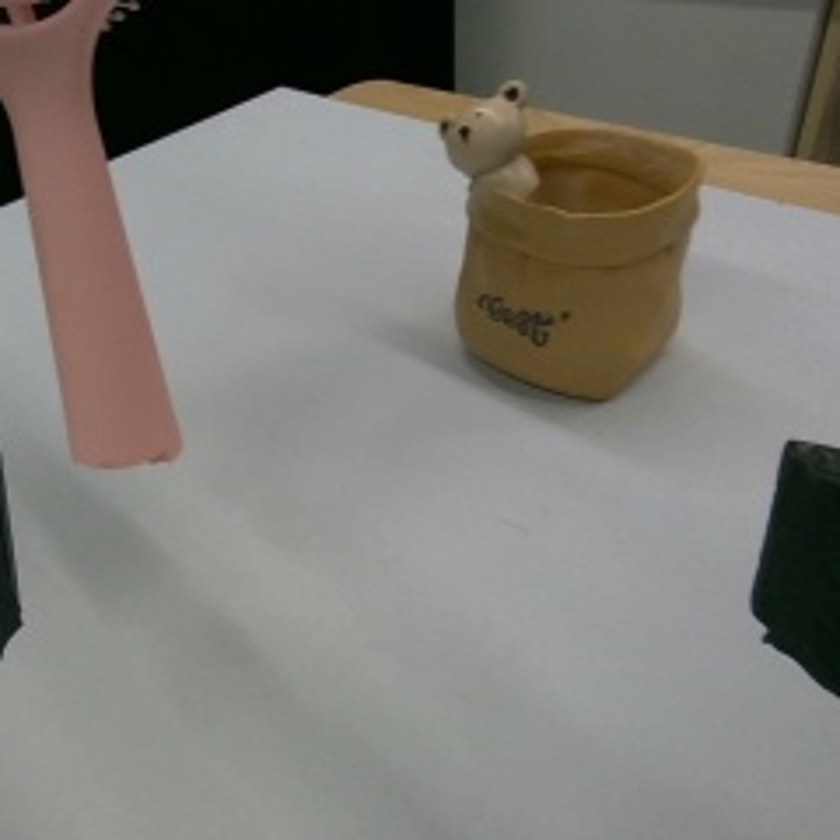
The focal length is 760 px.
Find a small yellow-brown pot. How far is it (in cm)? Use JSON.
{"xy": [575, 253], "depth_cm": 24.7}
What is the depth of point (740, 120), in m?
1.303
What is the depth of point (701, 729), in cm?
18.7
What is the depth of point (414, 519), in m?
0.255
